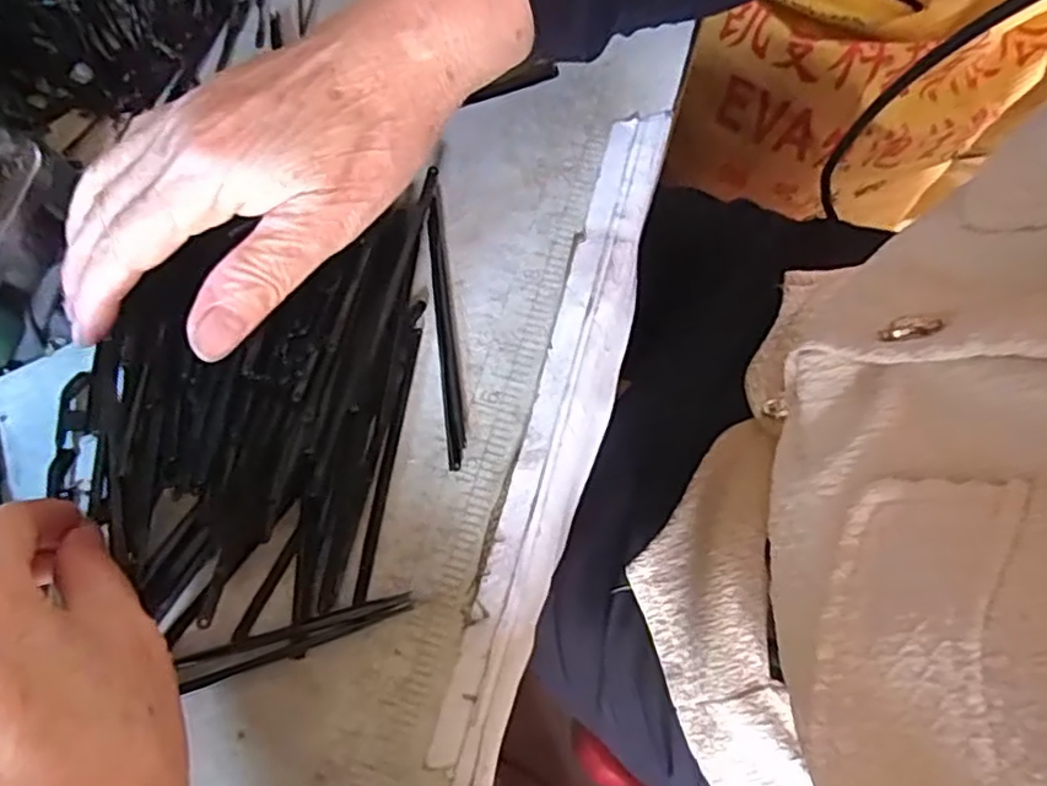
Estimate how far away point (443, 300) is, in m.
0.278
